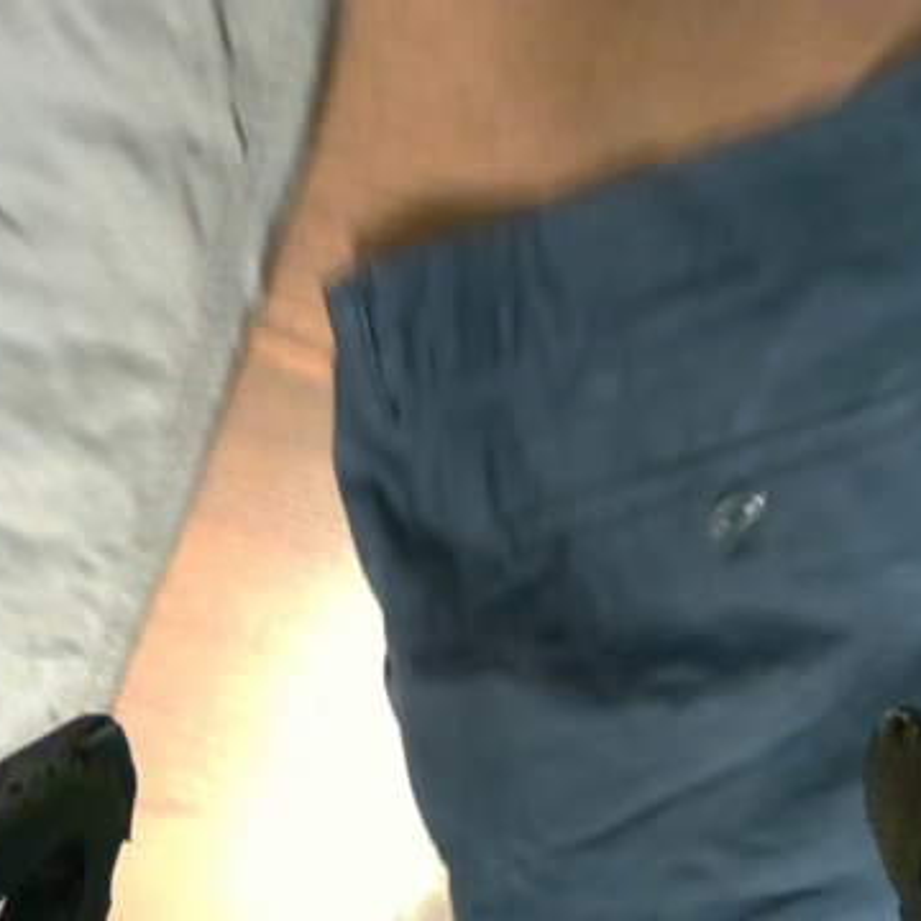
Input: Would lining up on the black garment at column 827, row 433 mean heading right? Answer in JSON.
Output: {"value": true}
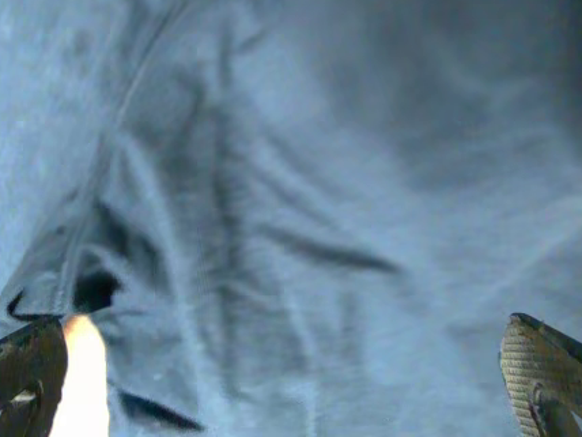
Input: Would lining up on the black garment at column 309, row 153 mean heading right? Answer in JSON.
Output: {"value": true}
